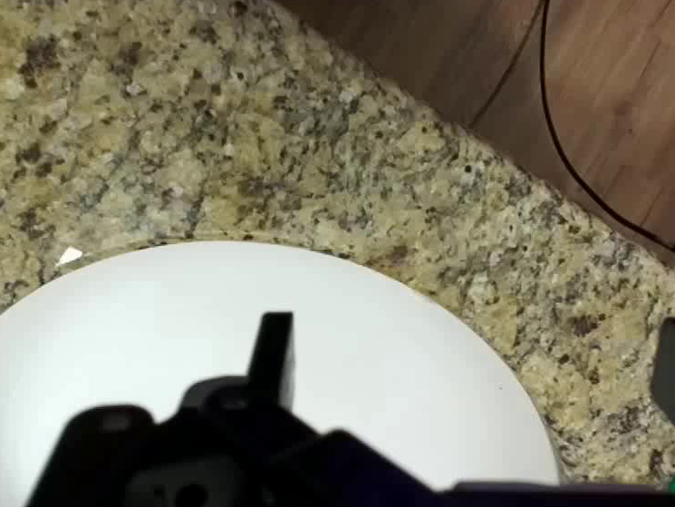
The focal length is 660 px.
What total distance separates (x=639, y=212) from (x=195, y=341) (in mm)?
1266

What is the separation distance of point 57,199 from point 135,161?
0.148ft

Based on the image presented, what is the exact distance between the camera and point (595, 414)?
43.4 cm

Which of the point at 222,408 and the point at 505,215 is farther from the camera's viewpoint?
the point at 505,215

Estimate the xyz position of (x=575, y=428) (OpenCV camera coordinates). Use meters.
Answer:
(0.158, 0.116, 0.433)

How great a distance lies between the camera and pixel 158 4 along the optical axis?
344 millimetres

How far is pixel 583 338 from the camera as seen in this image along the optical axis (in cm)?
42.0

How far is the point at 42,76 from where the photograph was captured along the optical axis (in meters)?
0.343

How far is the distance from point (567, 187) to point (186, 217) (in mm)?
1152

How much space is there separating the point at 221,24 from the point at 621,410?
1.137 feet

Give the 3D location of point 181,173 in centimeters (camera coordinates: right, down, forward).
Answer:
(-8.4, -4.3, 36.2)

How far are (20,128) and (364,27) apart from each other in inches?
38.92

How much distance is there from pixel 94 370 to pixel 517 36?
3.760 feet

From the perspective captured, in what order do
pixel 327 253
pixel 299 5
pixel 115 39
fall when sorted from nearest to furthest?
pixel 115 39 < pixel 327 253 < pixel 299 5

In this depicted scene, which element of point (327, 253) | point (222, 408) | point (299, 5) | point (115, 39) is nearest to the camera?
point (222, 408)

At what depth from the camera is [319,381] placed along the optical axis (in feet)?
1.327

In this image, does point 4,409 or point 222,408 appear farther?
point 4,409

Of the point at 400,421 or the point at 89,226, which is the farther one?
the point at 400,421

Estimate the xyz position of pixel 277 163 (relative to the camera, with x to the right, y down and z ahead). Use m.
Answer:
(-0.033, -0.050, 0.368)

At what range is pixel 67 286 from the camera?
0.365 meters

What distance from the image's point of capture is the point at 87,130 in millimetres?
351

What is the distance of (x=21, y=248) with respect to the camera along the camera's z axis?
0.357 meters

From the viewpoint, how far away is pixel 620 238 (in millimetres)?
413
